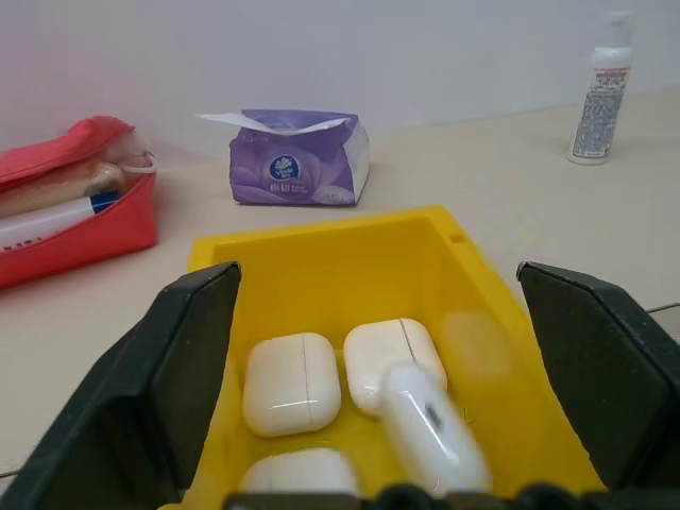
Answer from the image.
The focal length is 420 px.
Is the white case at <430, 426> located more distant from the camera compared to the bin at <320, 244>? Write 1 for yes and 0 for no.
0

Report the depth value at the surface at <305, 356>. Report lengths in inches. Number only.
7.5

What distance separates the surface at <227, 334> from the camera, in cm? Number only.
9.0

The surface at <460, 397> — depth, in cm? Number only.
18.0

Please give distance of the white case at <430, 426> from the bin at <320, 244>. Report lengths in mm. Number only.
92

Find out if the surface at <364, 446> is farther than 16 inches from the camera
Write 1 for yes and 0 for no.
0

